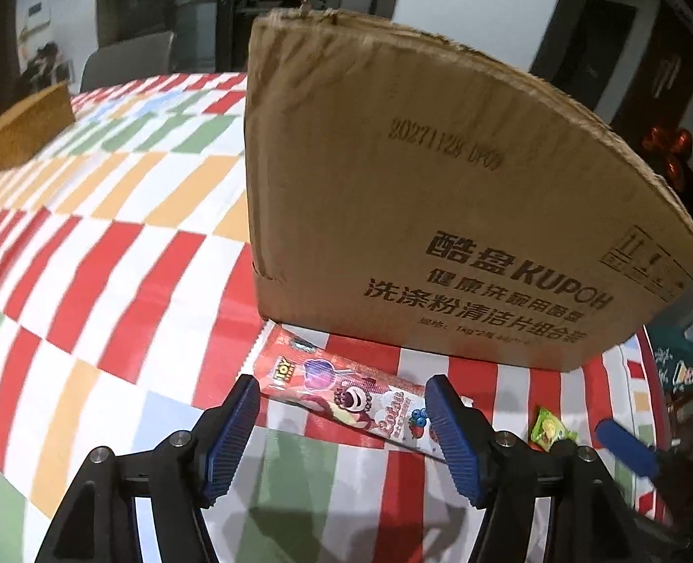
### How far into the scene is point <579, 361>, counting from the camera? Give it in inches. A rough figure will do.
Maybe 6 in.

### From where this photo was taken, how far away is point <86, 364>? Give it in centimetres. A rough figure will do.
It's 13 cm away.

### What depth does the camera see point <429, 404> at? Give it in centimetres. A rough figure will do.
Around 11 cm.

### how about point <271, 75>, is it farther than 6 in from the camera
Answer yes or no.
no

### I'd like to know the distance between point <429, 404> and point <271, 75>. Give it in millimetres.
It comes to 122 mm.

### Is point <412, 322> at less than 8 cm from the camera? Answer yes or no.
no

